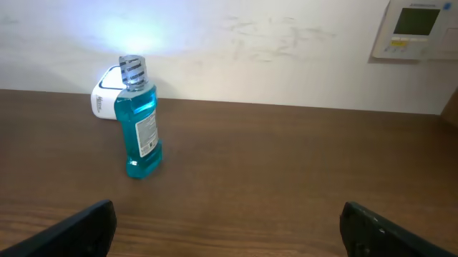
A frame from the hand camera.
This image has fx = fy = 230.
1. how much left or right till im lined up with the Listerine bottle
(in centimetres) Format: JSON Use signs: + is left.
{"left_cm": 11.8}
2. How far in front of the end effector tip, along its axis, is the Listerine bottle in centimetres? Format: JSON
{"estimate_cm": 21.3}
